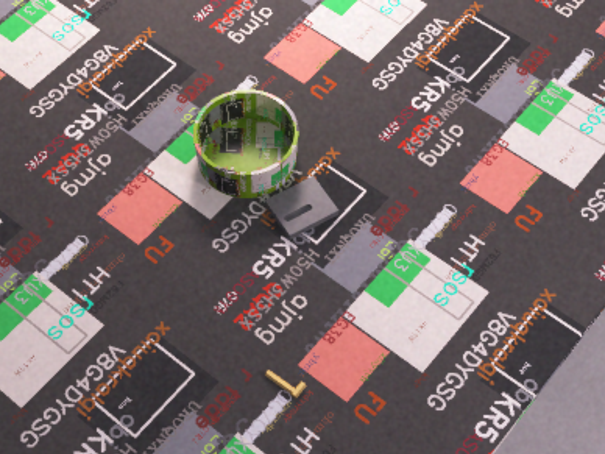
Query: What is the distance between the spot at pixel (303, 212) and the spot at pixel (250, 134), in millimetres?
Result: 117
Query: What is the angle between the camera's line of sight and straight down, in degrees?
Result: 31
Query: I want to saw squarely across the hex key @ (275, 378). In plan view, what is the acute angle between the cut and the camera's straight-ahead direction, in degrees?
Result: 37
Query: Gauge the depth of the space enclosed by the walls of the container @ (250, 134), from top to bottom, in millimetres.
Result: 43
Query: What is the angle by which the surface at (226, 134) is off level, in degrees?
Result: 1
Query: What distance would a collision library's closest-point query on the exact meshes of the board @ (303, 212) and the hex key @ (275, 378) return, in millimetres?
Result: 149
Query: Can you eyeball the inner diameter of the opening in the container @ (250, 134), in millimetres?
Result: 103
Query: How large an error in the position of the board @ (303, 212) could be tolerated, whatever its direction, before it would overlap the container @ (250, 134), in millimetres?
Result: 9
